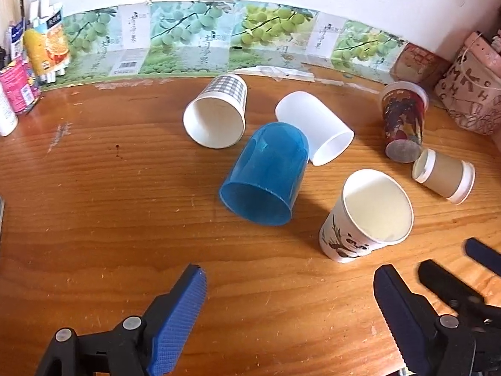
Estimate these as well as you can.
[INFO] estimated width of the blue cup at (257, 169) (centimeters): 7
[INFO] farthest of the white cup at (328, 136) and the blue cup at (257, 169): white cup
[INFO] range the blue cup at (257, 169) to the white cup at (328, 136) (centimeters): 10
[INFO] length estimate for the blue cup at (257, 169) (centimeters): 11
